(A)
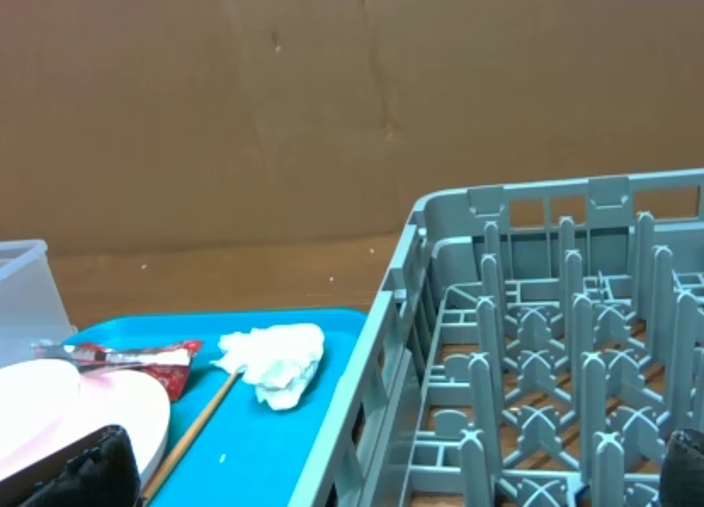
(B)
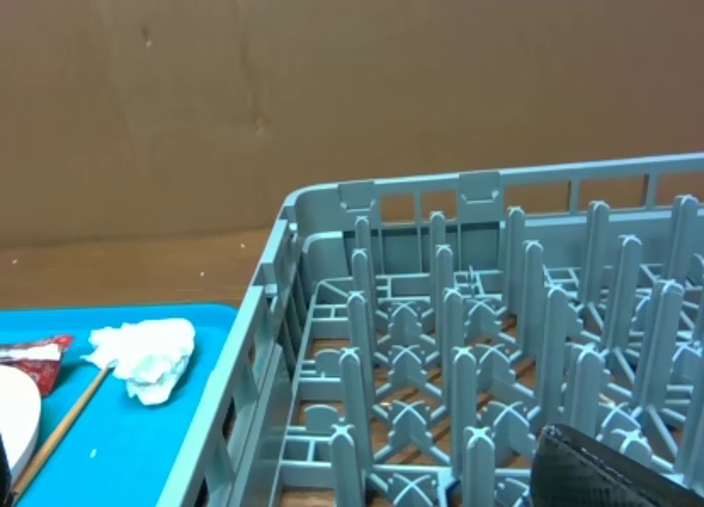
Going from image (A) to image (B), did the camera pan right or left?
Right
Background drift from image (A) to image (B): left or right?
Left
